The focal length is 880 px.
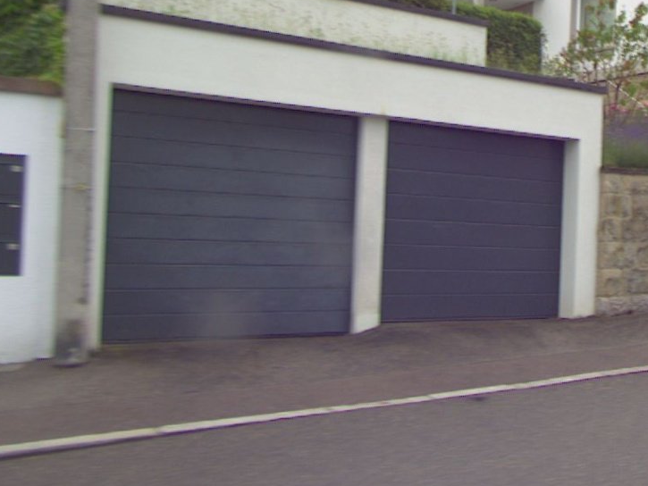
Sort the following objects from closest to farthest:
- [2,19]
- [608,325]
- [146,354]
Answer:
[146,354]
[608,325]
[2,19]

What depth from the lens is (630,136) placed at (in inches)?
453

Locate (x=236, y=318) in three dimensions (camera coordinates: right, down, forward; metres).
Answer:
(-0.89, 0.75, 9.54)

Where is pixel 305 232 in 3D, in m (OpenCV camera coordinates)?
(-0.19, -0.11, 9.82)

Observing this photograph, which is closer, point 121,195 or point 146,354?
point 146,354

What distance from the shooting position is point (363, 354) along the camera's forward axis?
9522 mm

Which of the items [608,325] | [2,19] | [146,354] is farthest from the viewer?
[2,19]

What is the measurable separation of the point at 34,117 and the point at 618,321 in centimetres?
661

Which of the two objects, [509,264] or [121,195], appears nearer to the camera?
[121,195]

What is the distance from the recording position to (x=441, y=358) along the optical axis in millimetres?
8152

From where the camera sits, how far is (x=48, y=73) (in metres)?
8.35

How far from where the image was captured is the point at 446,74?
10119 mm

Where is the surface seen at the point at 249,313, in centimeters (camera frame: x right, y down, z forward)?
(-76, 71, 964)

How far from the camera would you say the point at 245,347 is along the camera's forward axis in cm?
876

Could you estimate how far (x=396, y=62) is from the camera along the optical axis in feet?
32.2

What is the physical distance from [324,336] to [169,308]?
1.57 meters

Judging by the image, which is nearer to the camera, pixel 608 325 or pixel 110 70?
pixel 110 70

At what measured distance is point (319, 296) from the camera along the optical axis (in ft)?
32.4

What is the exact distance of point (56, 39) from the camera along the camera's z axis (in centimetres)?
838

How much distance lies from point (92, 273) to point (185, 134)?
1.62 meters

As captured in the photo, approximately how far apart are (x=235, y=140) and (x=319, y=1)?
3.89m

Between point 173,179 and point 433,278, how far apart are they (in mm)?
3228

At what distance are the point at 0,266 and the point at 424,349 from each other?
3.83 metres
